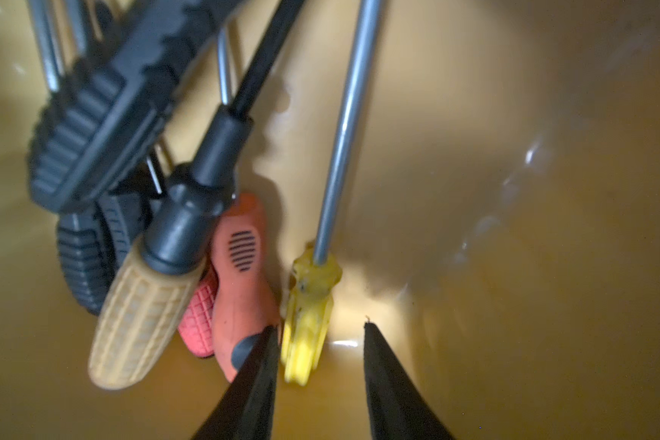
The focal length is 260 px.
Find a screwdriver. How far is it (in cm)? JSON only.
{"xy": [316, 269], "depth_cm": 10.4}
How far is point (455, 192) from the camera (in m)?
0.094
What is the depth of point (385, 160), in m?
0.091
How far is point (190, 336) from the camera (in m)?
0.108
